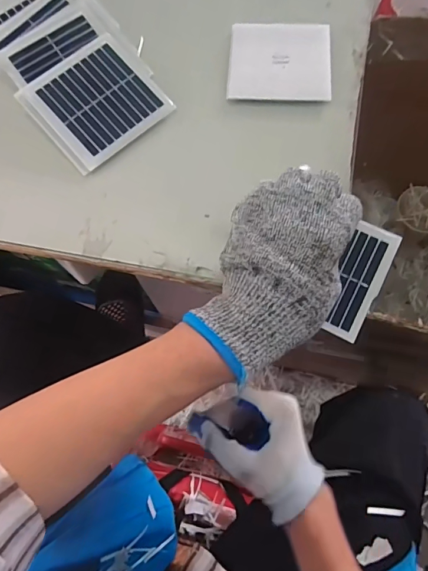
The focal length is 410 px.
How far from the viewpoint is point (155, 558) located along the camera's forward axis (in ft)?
1.20

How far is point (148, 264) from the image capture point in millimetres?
319

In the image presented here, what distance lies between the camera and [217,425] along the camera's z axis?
12.35 inches

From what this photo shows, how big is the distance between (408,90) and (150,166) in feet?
2.95

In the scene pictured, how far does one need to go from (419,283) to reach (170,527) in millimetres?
940

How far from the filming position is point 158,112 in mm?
359

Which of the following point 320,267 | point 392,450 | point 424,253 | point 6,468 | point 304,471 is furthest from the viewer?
point 424,253

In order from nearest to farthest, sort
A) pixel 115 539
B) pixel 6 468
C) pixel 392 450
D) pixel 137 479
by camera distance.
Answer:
pixel 6 468, pixel 115 539, pixel 137 479, pixel 392 450

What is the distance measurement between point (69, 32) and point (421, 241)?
0.99 m

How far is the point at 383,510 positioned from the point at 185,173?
15.49 inches

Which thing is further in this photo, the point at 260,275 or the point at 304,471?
the point at 304,471

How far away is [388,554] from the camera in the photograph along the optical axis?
40.1 centimetres

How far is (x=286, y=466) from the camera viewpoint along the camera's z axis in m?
0.31

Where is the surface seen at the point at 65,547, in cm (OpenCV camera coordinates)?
(-12.3, 21.7, 33.7)

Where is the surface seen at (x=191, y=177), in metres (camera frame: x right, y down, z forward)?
(-0.020, -0.095, 0.359)

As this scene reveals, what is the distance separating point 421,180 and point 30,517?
3.755 feet

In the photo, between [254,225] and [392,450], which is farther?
[392,450]

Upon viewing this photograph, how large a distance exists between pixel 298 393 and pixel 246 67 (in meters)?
0.79

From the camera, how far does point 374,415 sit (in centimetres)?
48.6

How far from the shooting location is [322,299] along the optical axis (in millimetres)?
256

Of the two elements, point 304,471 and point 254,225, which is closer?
point 254,225

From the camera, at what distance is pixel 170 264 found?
12.51 inches

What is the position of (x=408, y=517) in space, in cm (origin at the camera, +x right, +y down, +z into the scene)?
(20.5, 24.4, 42.8)
